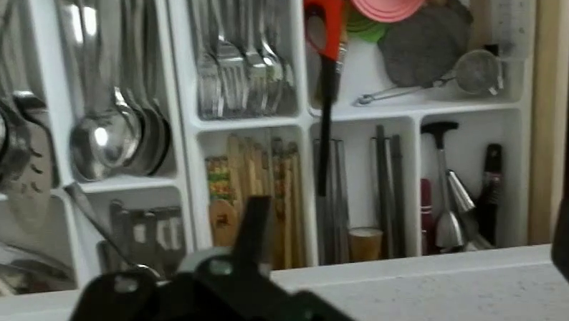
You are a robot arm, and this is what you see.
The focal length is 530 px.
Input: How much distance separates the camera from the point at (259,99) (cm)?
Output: Roughly 55.3 centimeters from the viewpoint.
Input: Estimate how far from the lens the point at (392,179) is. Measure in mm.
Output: Roughly 593 millimeters.
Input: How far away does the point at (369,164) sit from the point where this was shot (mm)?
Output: Looks like 593 millimeters.
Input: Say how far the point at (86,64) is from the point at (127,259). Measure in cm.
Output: Looks like 21.7 centimeters.
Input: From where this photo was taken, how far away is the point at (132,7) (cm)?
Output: The point at (132,7) sits about 54.9 centimeters away.
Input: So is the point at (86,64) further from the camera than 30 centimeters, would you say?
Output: yes
